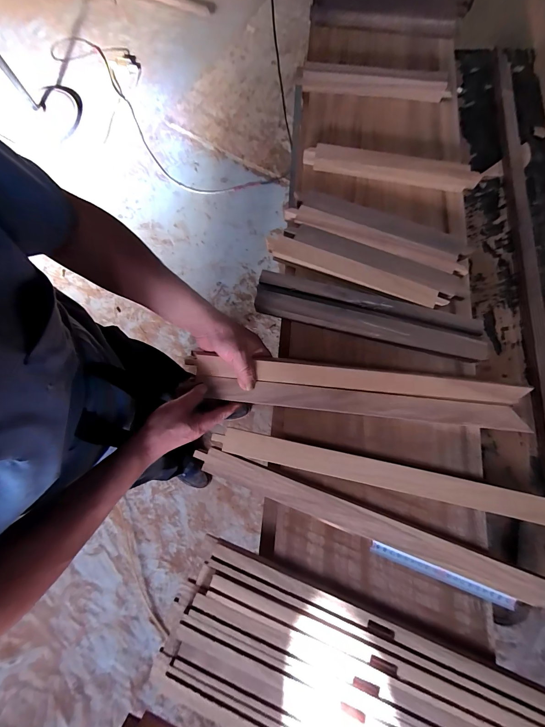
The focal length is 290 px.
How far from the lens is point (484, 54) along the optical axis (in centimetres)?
69.6

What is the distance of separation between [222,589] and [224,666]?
8.5 cm

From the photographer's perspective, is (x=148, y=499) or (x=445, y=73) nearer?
(x=445, y=73)

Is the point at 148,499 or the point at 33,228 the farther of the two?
the point at 148,499

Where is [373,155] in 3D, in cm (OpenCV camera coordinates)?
(18.3, -37.9, 53.0)

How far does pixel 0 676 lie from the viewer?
1097mm

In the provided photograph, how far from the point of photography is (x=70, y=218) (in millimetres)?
307

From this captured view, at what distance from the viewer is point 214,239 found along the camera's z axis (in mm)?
1453

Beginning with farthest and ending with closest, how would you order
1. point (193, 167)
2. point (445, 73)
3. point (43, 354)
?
1. point (193, 167)
2. point (445, 73)
3. point (43, 354)

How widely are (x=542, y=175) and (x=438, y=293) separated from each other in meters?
0.47

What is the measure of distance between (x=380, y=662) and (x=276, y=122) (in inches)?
82.52

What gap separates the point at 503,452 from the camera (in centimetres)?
52.0

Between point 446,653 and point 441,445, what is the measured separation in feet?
0.82

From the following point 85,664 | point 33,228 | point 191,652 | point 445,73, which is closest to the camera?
point 33,228

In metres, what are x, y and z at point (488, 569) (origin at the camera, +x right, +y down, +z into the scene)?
(0.280, 0.266, 0.386)

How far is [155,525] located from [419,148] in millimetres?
1449

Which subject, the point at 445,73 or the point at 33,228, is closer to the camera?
the point at 33,228

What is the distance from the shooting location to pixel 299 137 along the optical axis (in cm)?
69.0

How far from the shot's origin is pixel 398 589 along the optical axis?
1.346 feet

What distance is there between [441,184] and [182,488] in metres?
1.28

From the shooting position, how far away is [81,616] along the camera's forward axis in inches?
44.38

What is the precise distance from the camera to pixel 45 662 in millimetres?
1091

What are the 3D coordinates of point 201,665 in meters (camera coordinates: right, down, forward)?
(-0.089, 0.378, 0.374)
